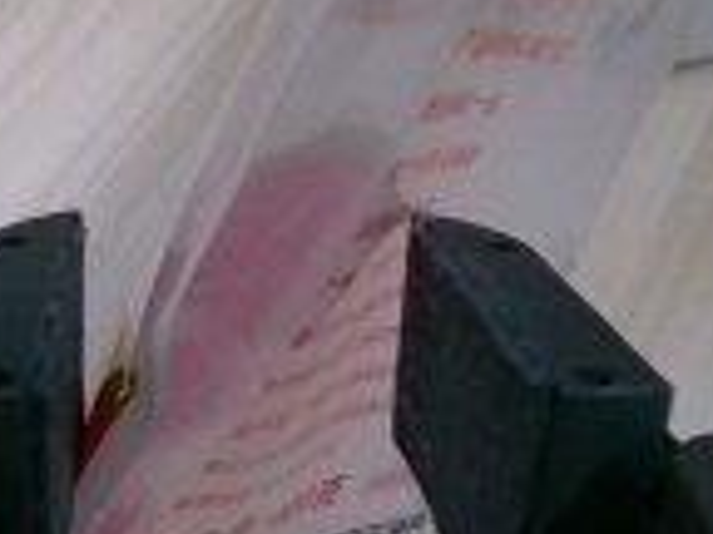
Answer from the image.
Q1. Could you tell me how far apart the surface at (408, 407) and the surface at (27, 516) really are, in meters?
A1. 0.050 meters.

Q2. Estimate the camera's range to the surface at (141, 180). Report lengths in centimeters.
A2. 24.4 centimeters.

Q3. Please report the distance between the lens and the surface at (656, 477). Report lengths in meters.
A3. 0.084 meters.

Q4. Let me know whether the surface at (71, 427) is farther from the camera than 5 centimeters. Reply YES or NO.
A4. YES.

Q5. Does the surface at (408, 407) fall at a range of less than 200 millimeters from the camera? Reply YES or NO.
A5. YES.

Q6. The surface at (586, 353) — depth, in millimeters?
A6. 88 millimeters.

